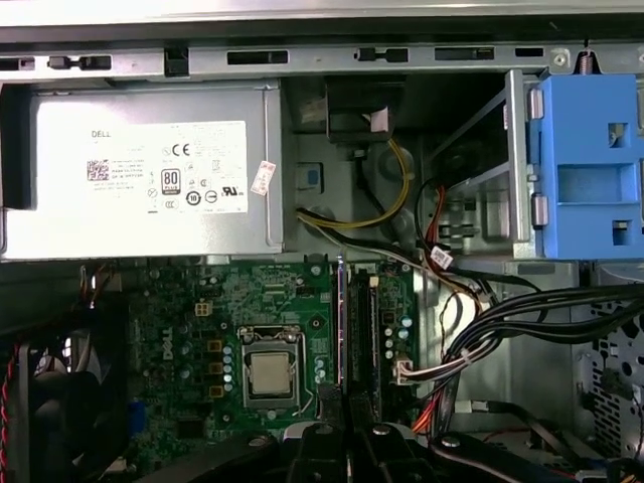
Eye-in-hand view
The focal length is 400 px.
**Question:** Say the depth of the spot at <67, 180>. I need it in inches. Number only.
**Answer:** 7.2

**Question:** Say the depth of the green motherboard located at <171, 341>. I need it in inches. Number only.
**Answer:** 12.7

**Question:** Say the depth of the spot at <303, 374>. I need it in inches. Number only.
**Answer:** 12.5

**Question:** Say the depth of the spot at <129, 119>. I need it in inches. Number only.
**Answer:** 7.2

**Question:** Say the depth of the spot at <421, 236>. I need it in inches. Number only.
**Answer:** 11.1

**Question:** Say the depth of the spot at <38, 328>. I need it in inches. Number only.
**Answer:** 7.9

